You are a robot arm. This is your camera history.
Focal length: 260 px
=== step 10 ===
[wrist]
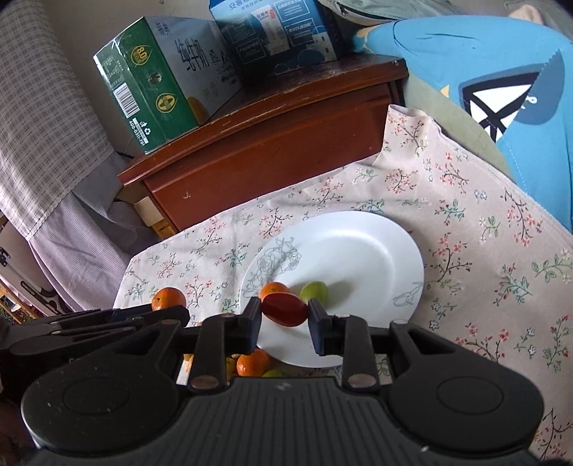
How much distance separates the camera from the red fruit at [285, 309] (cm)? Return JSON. {"value_cm": 14.1}
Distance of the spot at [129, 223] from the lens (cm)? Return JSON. {"value_cm": 59.7}
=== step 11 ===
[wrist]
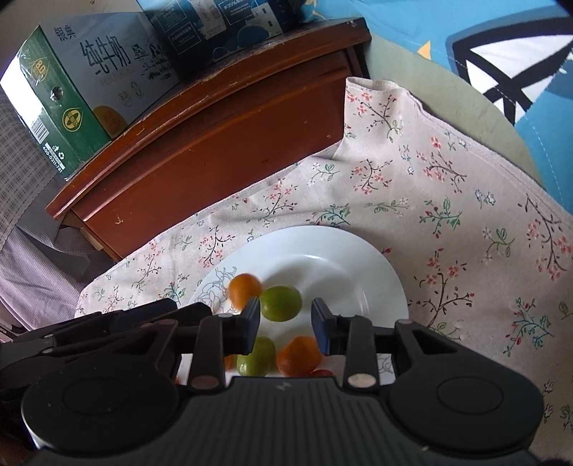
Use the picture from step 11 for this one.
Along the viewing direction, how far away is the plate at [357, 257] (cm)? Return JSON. {"value_cm": 21.8}
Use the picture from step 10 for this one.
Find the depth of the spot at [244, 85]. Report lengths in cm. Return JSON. {"value_cm": 56.9}
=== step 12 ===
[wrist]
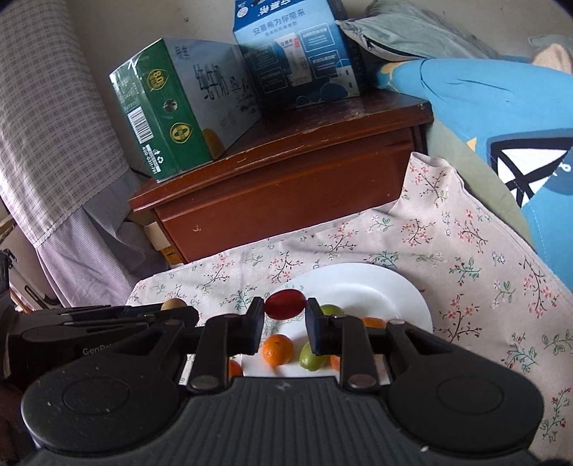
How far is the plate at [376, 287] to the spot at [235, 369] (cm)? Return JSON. {"value_cm": 18.5}
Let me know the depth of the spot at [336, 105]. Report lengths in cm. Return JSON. {"value_cm": 42.4}
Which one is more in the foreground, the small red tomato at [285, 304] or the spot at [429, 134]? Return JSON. {"value": "small red tomato at [285, 304]"}
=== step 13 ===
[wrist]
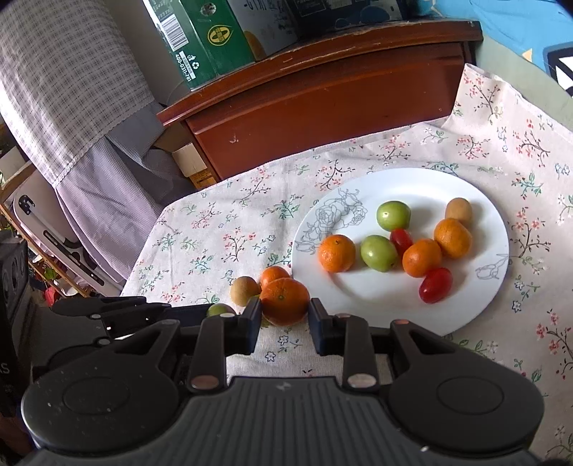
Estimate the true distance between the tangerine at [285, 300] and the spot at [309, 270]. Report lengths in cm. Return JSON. {"value_cm": 10.4}
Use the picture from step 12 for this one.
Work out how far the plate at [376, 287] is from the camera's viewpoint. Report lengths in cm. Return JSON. {"value_cm": 29.6}
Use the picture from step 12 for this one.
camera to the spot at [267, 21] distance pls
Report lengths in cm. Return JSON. {"value_cm": 42.2}
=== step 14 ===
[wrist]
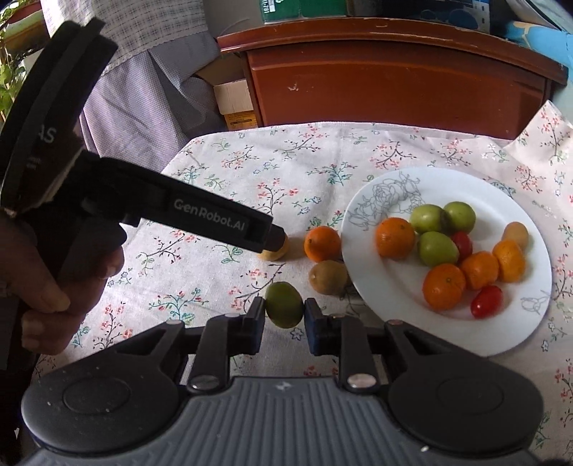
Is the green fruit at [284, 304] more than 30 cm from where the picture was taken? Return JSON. {"value": false}
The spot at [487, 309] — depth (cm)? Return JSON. {"value_cm": 14.2}
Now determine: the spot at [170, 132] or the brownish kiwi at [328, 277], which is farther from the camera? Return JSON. {"value": "spot at [170, 132]"}
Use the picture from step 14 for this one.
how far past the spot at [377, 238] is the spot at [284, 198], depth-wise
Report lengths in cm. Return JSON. {"value_cm": 8.3}
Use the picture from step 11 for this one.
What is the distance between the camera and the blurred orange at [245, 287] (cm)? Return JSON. {"value_cm": 21.9}
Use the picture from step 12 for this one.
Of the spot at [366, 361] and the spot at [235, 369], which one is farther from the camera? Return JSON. {"value": "spot at [235, 369]"}
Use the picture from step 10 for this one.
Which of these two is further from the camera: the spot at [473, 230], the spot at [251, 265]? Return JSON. {"value": "spot at [251, 265]"}
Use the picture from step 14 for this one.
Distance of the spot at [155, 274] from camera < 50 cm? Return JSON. {"value": true}
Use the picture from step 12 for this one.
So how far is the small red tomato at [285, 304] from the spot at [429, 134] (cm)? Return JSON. {"value_cm": 34.2}
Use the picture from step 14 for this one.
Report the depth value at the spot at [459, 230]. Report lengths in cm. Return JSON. {"value_cm": 18.9}
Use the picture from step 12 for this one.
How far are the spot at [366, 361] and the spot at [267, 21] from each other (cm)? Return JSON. {"value_cm": 61.3}
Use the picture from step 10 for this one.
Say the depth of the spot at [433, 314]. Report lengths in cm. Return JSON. {"value_cm": 21.3}
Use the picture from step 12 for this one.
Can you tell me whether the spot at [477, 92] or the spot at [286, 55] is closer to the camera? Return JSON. {"value": "spot at [477, 92]"}
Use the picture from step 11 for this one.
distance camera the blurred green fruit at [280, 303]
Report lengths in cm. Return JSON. {"value_cm": 20.6}
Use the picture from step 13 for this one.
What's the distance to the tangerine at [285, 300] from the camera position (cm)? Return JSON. {"value_cm": 13.8}
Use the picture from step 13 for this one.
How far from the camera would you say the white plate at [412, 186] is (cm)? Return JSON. {"value_cm": 26.5}
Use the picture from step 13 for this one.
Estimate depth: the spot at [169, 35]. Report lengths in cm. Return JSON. {"value_cm": 26.6}
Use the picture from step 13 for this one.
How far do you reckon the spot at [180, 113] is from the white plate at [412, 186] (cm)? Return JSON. {"value_cm": 33.6}
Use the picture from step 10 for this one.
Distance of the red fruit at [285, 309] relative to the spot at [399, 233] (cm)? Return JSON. {"value_cm": 20.0}
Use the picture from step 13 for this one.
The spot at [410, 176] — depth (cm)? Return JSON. {"value_cm": 27.1}
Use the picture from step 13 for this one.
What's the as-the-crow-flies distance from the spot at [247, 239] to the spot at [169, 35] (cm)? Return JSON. {"value_cm": 31.3}
